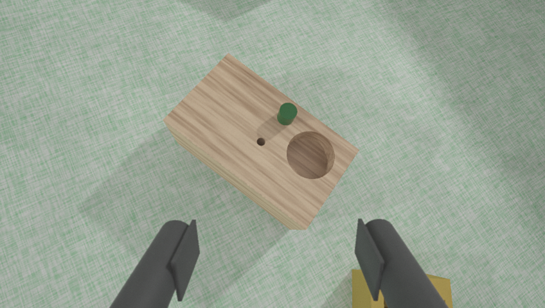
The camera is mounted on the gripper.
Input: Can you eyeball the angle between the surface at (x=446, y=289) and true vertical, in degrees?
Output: 90 degrees
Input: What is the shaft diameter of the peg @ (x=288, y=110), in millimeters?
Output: 13 millimetres
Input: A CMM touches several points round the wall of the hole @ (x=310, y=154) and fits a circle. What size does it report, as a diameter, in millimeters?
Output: 36 millimetres
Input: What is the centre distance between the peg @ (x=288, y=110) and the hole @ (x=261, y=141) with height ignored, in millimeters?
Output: 27 millimetres
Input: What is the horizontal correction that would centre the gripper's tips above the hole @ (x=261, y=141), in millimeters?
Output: 62 millimetres
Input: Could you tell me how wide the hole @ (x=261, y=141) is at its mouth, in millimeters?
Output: 6 millimetres
